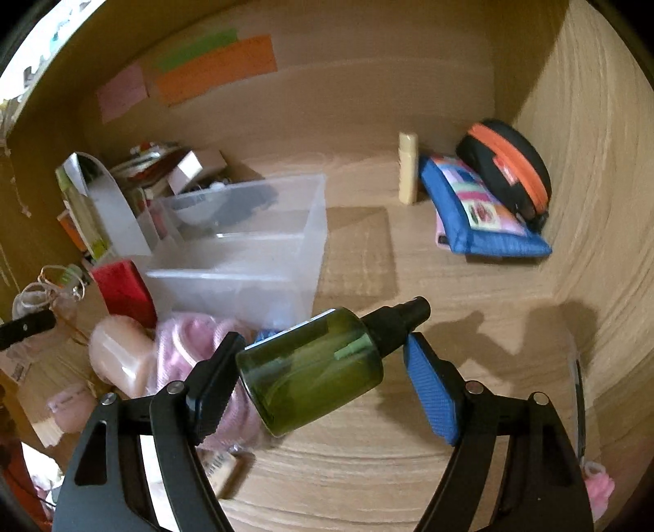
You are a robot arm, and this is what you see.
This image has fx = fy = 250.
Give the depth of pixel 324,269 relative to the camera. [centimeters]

26.3 centimeters

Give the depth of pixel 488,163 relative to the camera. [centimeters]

20.4 centimeters

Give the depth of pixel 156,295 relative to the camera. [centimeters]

20.3 centimeters

